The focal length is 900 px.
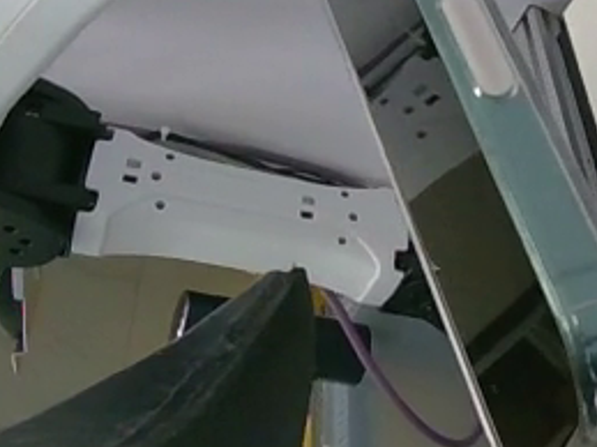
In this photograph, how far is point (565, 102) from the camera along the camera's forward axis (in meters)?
0.70

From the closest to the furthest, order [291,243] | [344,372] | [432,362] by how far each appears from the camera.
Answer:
[291,243]
[432,362]
[344,372]

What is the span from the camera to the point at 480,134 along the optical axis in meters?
0.11

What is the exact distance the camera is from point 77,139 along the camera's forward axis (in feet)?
1.77

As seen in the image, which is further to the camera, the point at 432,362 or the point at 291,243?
the point at 432,362

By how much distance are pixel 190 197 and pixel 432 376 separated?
0.37 m

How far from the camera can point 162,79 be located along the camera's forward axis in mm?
916

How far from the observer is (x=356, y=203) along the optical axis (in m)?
0.59

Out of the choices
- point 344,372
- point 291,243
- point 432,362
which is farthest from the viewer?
point 344,372

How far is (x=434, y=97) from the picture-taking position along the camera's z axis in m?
0.12

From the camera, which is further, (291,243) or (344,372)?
(344,372)

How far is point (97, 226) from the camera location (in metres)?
0.54

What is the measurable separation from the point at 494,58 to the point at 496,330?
0.113ft

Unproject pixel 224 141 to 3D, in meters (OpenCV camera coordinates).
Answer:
(-0.076, -0.088, 0.990)

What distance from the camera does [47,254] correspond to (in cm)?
53.6

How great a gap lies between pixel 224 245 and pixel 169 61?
14.93 inches

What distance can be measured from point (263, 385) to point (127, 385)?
0.066 ft

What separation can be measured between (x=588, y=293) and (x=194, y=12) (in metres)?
0.77

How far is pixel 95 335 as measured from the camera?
2.94m

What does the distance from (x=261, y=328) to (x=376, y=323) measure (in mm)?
903

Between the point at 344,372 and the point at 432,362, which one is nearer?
the point at 432,362

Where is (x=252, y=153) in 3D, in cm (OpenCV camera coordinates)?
(-4.7, -7.7, 100.2)

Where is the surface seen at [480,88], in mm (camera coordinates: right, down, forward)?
(23, -17, 110)
